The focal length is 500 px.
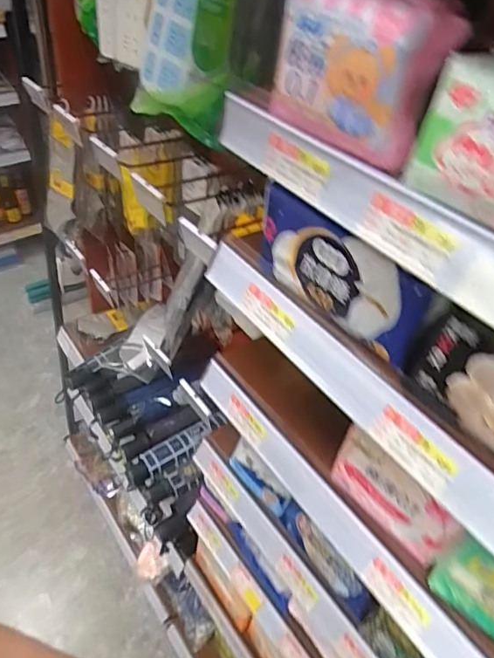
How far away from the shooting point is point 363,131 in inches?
12.29

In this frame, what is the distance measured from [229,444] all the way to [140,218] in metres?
0.518

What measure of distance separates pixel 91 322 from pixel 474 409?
1.168 m

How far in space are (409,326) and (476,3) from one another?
356 millimetres

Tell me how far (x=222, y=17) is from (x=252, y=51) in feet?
0.166

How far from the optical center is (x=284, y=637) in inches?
31.69

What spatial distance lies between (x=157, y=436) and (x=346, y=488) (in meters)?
0.646

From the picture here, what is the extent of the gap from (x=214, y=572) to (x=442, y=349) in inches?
34.57

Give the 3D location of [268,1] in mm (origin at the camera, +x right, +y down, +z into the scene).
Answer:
(22, -339, 515)

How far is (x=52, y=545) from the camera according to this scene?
1618 millimetres

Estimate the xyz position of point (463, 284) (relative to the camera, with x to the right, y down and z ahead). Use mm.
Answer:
(122, -25, 294)

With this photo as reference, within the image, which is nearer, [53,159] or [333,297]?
[333,297]

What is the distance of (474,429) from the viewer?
35.9cm

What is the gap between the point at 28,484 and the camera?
5.742 feet

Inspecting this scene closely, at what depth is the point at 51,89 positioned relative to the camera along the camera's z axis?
0.958m

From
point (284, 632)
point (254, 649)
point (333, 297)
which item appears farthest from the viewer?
point (254, 649)

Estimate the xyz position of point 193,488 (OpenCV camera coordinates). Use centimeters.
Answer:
(-11.0, 32.1, 102.0)

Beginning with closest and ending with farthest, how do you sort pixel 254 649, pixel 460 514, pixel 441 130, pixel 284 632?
pixel 441 130 → pixel 460 514 → pixel 284 632 → pixel 254 649

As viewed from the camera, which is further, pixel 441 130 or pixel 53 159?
pixel 53 159

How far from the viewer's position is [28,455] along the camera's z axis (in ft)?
6.048

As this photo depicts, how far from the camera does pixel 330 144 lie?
1.092 feet

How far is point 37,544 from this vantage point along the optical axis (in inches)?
63.86
